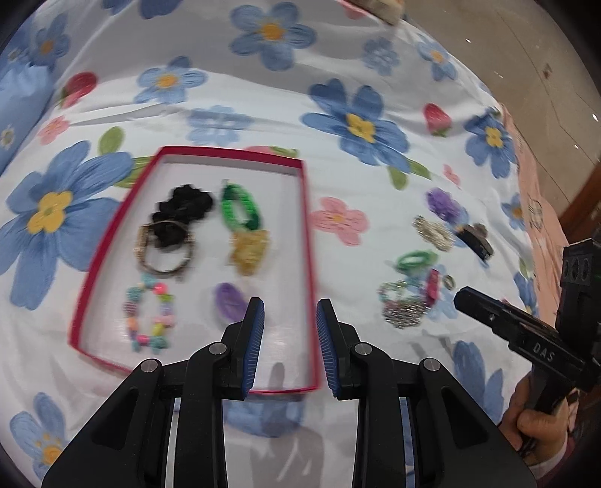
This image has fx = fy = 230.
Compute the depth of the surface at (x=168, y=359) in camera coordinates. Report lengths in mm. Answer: 158 mm
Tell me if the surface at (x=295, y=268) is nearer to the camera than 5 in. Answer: no
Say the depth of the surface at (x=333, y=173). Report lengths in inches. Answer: 13.8 in
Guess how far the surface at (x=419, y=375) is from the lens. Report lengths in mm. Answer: 60 mm
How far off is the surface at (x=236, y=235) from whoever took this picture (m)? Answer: 0.218 m
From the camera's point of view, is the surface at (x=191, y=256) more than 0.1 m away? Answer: yes
